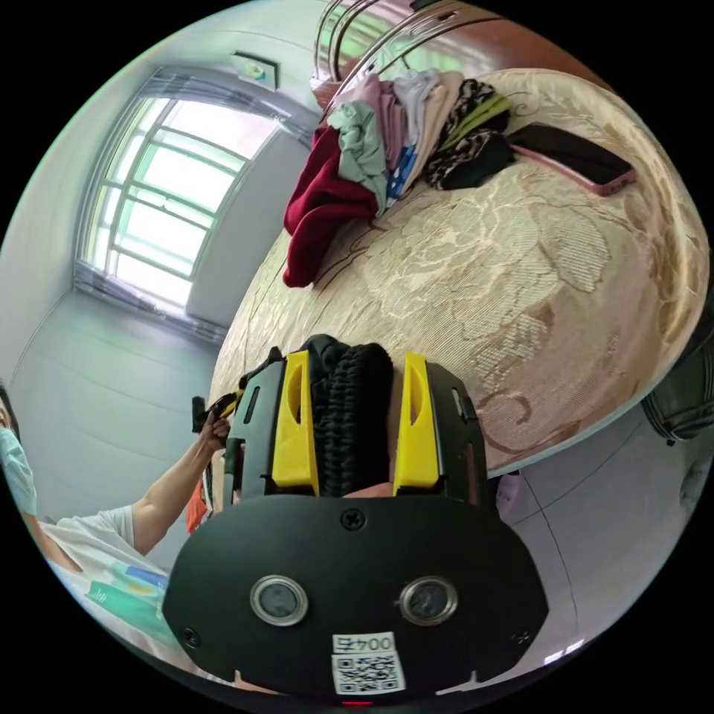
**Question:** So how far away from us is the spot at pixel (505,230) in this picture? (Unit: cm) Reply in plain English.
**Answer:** Looks like 19.3 cm.

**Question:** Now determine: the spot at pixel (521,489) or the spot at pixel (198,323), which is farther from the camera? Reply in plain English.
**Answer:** Probably the spot at pixel (198,323).

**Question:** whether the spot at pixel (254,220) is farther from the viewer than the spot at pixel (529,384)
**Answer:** yes

